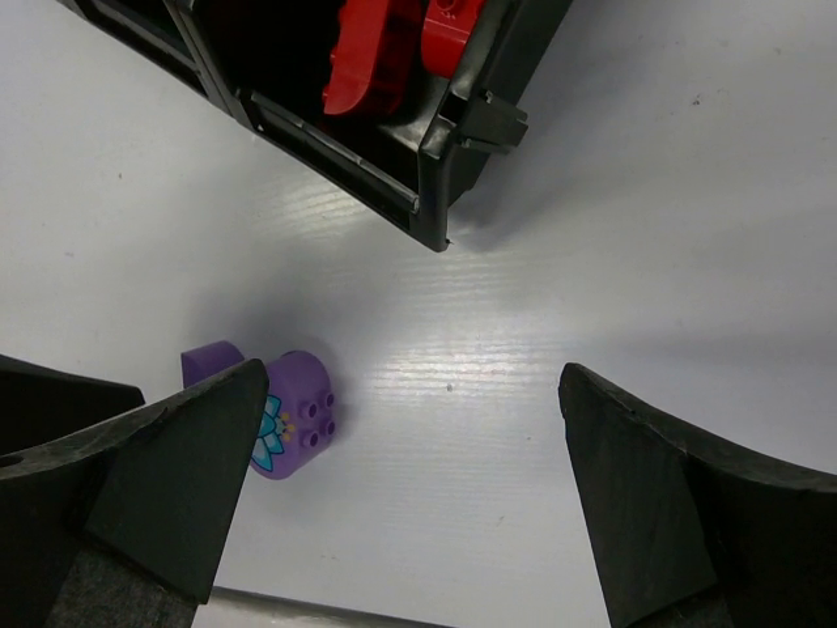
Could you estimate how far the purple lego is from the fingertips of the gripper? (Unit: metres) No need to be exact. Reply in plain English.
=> Straight-line range from the fingertips to the purple lego: 0.13 metres.
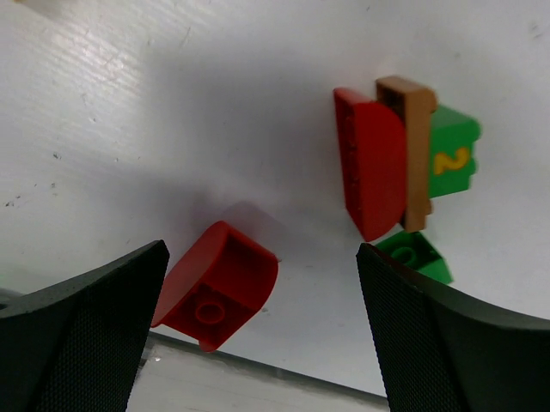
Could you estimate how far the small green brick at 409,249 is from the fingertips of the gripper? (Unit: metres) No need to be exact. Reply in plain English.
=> Straight-line range from the fingertips to the small green brick at 409,249: 0.08 metres.
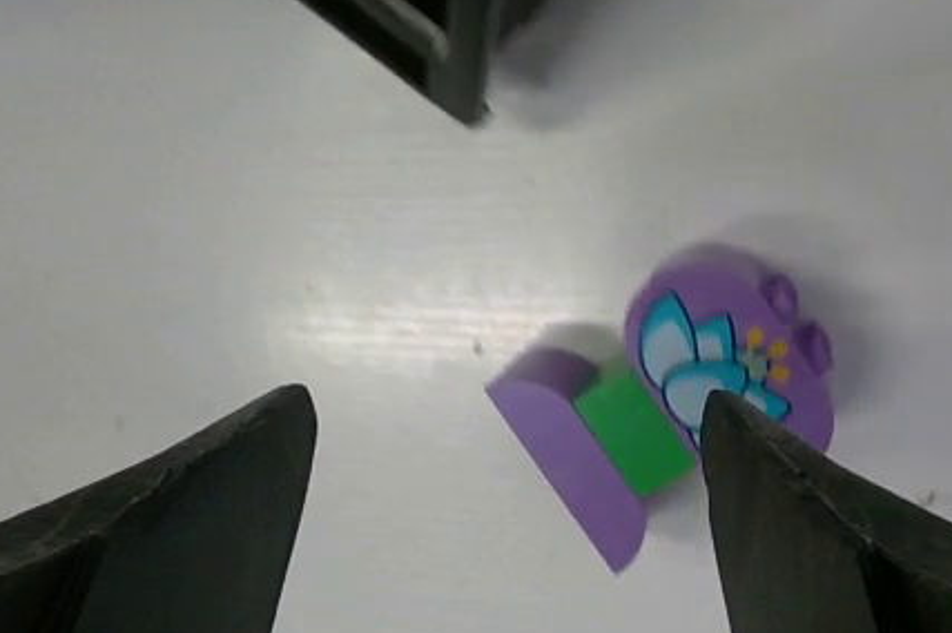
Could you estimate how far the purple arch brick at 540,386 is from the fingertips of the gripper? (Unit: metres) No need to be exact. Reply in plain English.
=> Straight-line range from the fingertips to the purple arch brick at 540,386: 0.09 metres.
